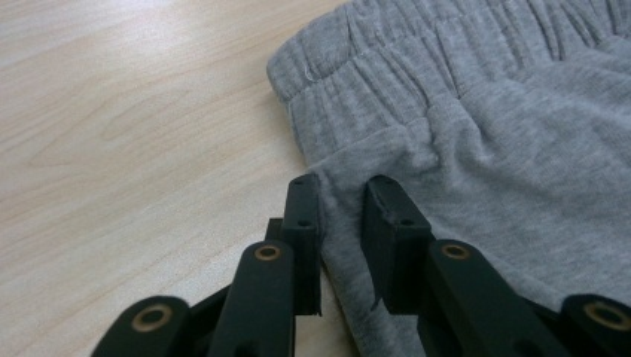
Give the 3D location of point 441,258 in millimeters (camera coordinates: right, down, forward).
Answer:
(26, 16, 66)

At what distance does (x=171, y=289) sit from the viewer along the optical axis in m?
0.11

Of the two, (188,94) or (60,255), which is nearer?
(60,255)

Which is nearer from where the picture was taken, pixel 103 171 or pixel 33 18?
pixel 103 171

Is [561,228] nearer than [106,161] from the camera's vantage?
Yes

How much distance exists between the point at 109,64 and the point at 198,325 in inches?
5.03

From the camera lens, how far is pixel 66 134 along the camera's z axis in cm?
12.6

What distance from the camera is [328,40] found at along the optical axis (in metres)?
0.10

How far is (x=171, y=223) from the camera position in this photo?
0.12 m

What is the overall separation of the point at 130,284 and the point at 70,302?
0.02 m

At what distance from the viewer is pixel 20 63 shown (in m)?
0.14

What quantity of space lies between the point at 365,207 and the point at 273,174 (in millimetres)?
44

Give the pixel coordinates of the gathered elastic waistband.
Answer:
(415,67)

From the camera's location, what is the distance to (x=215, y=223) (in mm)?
116

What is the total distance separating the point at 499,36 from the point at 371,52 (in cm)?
4.1

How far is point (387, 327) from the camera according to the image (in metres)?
0.08

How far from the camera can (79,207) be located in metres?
0.12

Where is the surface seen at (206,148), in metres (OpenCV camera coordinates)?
(-0.043, -0.012, 0.127)
